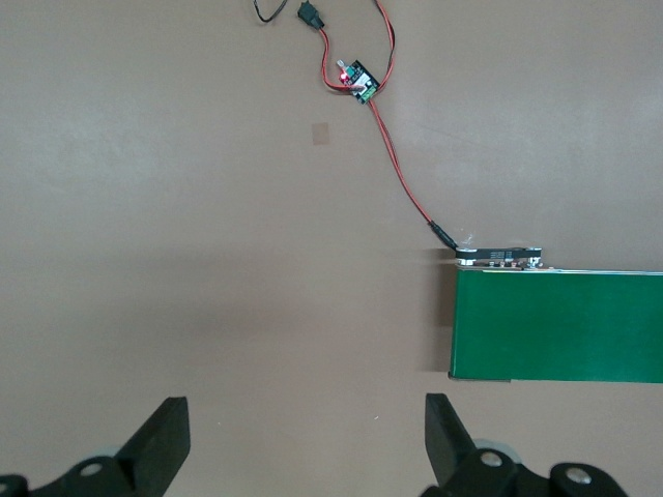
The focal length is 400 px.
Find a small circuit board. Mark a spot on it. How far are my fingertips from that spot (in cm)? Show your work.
Where the fingertips would meet: pixel (309, 404), depth ≈ 16.4 cm
Small circuit board: pixel (355, 75), depth ≈ 54.5 cm
Forward = object depth − fingertip depth = 54.5 − 16.4 = 38.1 cm
Right of the fingertips ≈ 3.9 cm
Down from the fingertips ≈ -30.5 cm
Total distance = √(forward² + right² + down²) = √(38.1² + 3.9² + (-30.5)²) = 49.0 cm
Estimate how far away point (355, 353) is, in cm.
61.0
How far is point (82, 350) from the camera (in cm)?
62.2
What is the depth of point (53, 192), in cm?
58.8
